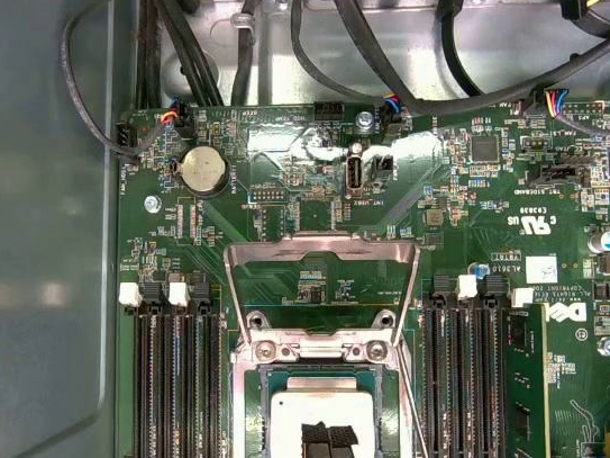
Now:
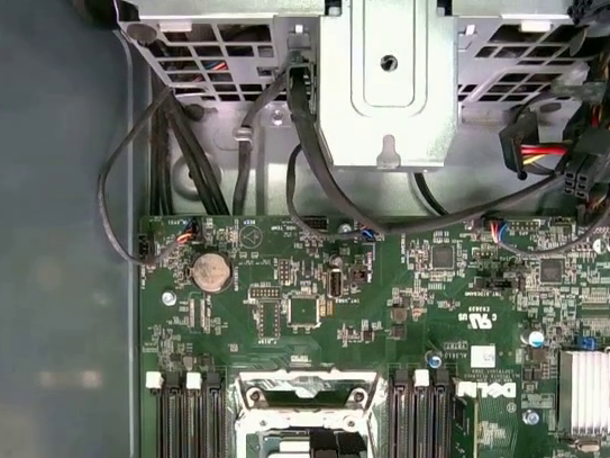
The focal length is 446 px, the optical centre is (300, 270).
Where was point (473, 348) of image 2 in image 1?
[528, 259]
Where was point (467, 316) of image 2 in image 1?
[519, 220]
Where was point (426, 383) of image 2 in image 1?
[473, 292]
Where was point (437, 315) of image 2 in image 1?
[481, 219]
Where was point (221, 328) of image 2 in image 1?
[215, 238]
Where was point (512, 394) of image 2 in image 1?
[582, 317]
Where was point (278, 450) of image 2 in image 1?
[284, 388]
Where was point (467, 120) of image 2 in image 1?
[505, 2]
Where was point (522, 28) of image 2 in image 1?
out of view
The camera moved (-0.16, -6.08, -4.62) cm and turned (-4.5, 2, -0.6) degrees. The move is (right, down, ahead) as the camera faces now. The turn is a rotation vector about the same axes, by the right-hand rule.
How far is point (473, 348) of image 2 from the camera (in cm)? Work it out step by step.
In image 1: (528, 259)
Lens distortion: small
Corrected for the turn = (528, 259) rotated by (4.5, -2, 0.6) degrees = (510, 227)
Shift in y = 227 - 348 = -121 px
Pixels from centre = 227 - 270 = -43 px
Depth = (focal length * move down - pixels from centre * move ahead) / shift = (446 * (-6.08) - (-43) * (-4.62)) / (-121) = (-2711.68 - 198.66) / (-121) = -2910.34 / (-121) = 24.1 cm
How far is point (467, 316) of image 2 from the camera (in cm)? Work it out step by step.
In image 1: (519, 220)
Lens distortion: small
Corrected for the turn = (519, 220) rotated by (4.5, -2, 0.6) degrees = (503, 187)
Shift in y = 187 - 316 = -129 px
Pixels from centre = 187 - 270 = -83 px
Depth = (focal length * move down - pixels from centre * move ahead) / shift = (446 * (-6.08) - (-83) * (-4.62)) / (-129) = (-2711.68 - 383.46) / (-129) = -3095.14 / (-129) = 24.0 cm
